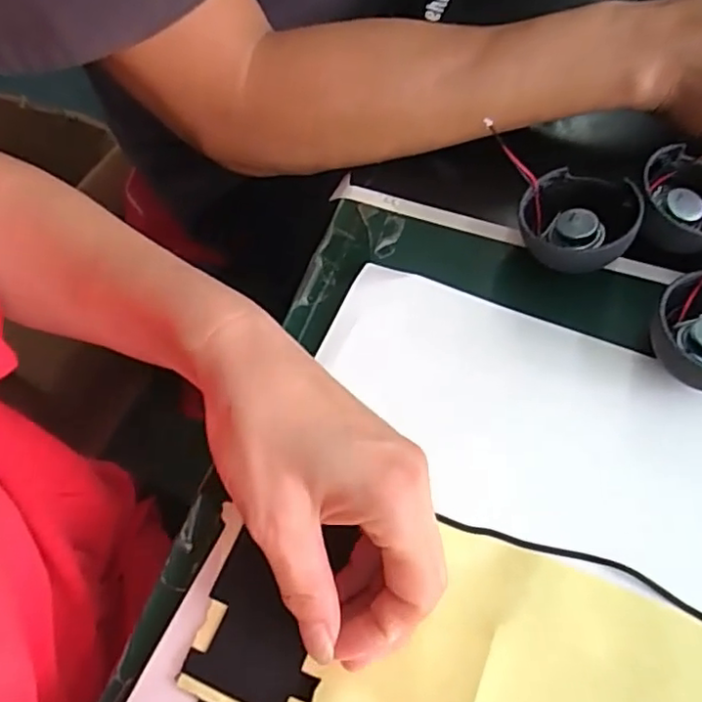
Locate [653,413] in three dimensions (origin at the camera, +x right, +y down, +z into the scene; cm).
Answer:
(15.3, 3.1, 32.0)

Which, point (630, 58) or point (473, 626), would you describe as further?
point (630, 58)

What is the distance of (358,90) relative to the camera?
13.94 inches

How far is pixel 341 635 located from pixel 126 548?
7.14 inches

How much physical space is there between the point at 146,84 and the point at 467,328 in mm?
222

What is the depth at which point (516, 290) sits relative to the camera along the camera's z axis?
354 mm

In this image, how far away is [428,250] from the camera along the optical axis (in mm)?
370

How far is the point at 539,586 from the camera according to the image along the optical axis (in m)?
0.276

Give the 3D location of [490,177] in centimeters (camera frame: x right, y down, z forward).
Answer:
(8.5, -10.6, 38.5)

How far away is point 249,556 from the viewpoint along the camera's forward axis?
0.283m

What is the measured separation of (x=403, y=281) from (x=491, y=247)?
60 millimetres

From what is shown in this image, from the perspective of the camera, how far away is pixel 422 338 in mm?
341

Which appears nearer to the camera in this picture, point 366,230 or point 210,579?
point 210,579

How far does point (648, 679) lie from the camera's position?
25.4 cm

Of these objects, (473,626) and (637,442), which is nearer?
(473,626)

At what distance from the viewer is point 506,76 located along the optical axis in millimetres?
362

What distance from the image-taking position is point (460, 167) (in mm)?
393

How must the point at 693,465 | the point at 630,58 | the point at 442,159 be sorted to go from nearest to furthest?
the point at 693,465 < the point at 630,58 < the point at 442,159

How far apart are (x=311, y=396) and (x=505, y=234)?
196 millimetres

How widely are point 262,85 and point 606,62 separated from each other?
0.629 feet

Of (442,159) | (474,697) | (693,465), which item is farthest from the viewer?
(442,159)

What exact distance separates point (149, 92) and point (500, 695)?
347 millimetres

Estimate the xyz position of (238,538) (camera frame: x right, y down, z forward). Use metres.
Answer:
(-0.051, 0.084, 0.284)
